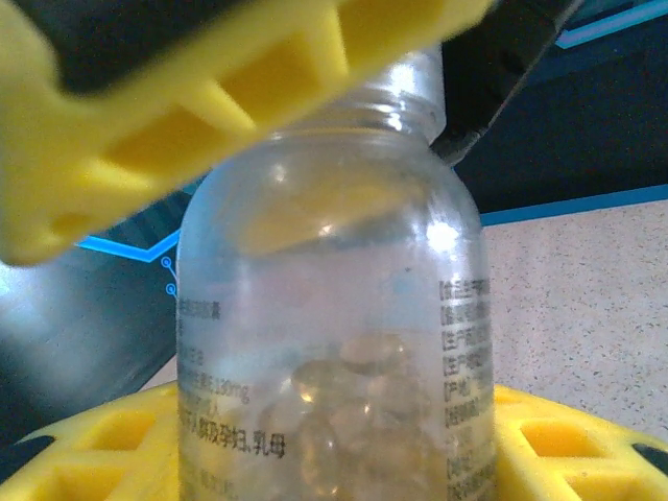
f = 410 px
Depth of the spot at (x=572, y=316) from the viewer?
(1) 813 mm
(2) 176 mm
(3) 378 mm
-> (3)
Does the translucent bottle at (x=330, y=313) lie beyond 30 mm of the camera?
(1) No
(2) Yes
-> (2)
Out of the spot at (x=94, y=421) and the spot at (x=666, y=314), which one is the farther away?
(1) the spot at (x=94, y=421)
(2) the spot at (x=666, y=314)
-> (2)
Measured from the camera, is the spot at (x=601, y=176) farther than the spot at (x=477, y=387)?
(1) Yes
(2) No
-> (1)
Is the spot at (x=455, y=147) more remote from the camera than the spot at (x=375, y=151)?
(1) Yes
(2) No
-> (1)
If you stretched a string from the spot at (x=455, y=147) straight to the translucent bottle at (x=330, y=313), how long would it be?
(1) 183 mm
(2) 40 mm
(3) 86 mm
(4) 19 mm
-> (3)
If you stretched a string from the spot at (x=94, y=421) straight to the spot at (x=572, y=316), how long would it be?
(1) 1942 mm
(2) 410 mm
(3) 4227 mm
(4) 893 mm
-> (2)
